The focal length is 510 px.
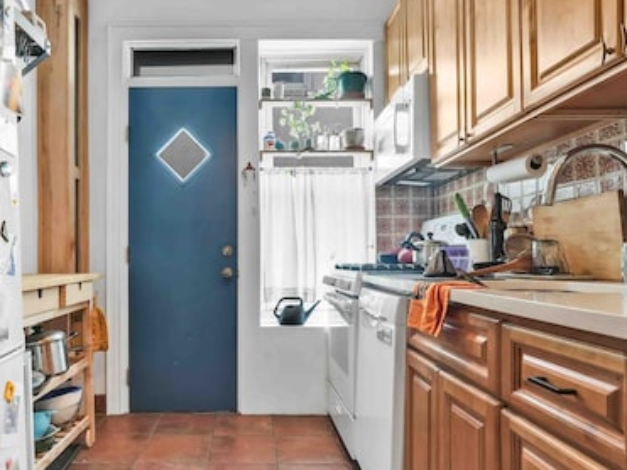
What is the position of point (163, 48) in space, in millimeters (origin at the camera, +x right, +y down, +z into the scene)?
(-977, -1198, 3250)

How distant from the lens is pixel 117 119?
3.11 metres

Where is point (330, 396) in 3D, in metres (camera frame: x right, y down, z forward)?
(0.09, 0.95, 3.00)

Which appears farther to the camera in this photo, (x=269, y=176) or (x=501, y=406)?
(x=269, y=176)

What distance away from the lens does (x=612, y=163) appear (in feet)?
5.77

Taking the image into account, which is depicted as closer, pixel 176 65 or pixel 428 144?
pixel 428 144

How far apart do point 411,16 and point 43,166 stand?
216cm

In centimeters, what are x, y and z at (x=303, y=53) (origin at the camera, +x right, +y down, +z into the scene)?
(-8, -119, 345)

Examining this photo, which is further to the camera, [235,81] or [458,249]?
[235,81]

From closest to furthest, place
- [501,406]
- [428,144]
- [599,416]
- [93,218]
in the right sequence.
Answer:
[599,416]
[501,406]
[428,144]
[93,218]

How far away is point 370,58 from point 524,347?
2627mm

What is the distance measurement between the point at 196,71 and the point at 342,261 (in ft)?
5.03

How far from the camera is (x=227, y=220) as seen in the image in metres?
3.20

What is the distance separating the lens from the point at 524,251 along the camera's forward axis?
193 centimetres

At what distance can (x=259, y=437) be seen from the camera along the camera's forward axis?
2.74 meters

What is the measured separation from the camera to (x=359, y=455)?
218 cm

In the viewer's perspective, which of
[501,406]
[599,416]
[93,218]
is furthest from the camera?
[93,218]

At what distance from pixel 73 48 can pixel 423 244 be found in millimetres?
2312

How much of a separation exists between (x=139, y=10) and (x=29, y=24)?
5.65ft

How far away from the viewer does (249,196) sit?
10.5ft

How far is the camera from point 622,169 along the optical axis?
5.59 ft

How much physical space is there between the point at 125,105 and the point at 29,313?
1699mm

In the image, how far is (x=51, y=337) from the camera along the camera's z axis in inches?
80.0
